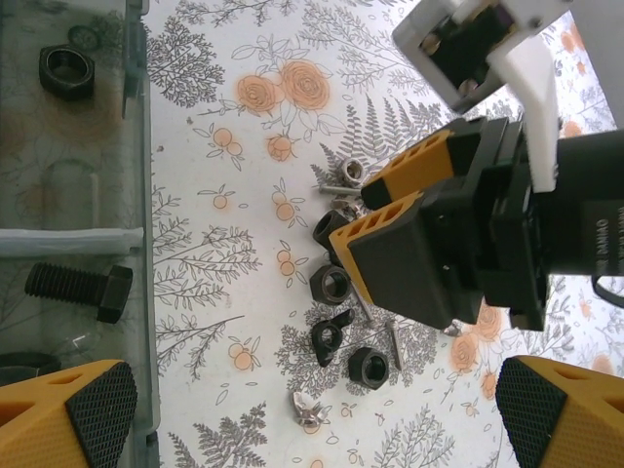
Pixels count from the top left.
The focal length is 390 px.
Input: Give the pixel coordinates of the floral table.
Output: (224, 117)
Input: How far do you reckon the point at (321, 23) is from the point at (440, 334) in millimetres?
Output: 259 mm
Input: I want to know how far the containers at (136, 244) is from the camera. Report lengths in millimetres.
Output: 167 mm
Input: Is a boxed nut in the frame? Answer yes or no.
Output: Yes
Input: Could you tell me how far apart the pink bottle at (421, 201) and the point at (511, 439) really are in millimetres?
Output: Can't see any pink bottle
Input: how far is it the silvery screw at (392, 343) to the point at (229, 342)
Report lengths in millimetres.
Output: 118 mm
